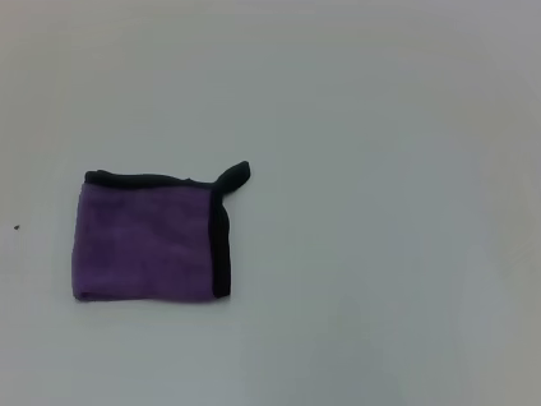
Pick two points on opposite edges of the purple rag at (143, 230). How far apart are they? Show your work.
Physical span ~ 11.2 cm
Endpoints: (76, 230), (228, 232)
Apparent span = sqrt((228 - 76)**2 + (232 - 230)**2) = 152 px
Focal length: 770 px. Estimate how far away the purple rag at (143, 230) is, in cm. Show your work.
Depth = focal length * physical span / apparent span = 770 * 11.2 / 152 = 56.7 cm
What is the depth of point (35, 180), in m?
0.615
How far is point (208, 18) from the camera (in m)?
0.719
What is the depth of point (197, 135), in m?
0.640
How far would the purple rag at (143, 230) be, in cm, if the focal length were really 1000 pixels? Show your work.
Depth = focal length * physical span / apparent span = 1000 * 11.2 / 152 = 73.7 cm
